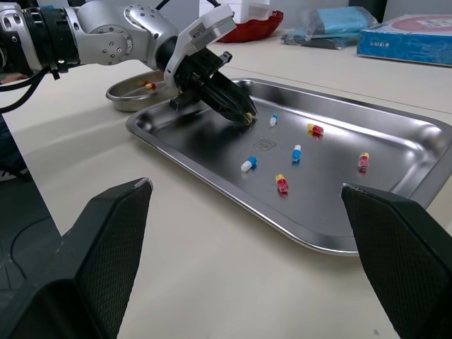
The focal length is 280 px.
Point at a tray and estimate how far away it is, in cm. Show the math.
Location: (407, 145)
Endpoints: (128, 128), (433, 197)
Apparent span = √((433 − 128)² + (197 − 128)²) = 313 px
Physical span ≈ 29.0 cm
Distance = focal length × physical span ÷ apparent span = 280 × 29.0 ÷ 313 = 25.9 cm
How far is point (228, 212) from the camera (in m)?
0.220
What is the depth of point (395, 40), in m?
0.510
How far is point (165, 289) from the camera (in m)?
0.168
